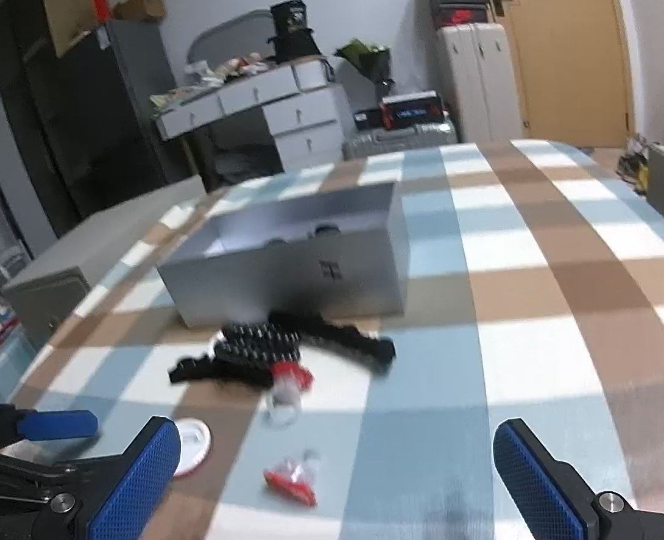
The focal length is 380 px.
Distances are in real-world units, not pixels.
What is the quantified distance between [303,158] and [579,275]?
1694 mm

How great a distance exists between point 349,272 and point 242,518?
0.157m

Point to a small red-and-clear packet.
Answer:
(286, 383)

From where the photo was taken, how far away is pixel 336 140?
1.718 metres

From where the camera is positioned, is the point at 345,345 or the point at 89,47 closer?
the point at 345,345

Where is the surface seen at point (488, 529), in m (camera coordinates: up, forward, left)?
(-0.100, 0.112, -0.062)

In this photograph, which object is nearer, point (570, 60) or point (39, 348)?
point (39, 348)

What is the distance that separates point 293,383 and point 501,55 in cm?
166.9

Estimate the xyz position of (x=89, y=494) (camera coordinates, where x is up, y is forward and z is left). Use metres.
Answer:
(-0.049, 0.061, 0.056)

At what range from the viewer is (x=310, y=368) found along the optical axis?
22.5cm

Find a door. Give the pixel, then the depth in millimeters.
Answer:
(561, 29), 1516 millimeters

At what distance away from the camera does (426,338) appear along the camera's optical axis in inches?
8.70

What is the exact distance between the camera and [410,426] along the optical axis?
0.169 meters

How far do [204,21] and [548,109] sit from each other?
2105mm

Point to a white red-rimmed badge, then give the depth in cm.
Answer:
[192,447], 18.7 cm

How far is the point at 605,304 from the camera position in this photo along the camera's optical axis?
198mm

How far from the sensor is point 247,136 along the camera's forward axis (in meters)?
2.185

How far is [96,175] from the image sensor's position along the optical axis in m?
2.008

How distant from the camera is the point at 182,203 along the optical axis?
688 mm

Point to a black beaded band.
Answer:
(267,339)

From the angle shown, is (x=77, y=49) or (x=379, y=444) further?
(x=77, y=49)
